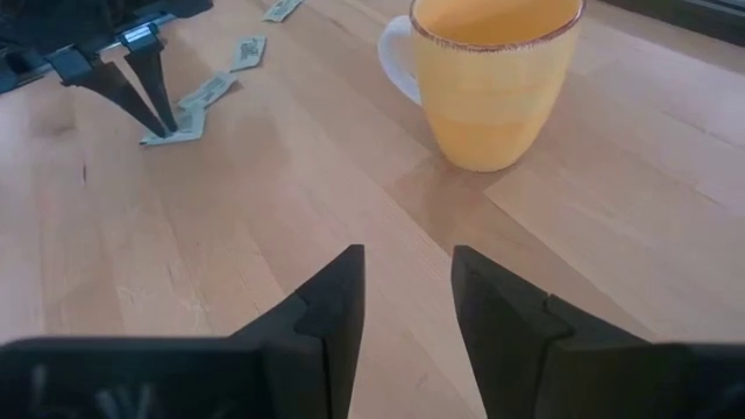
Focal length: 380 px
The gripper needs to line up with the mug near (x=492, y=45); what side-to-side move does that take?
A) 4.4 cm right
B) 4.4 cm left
A
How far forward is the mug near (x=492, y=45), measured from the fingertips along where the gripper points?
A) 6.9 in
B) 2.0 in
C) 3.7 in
C
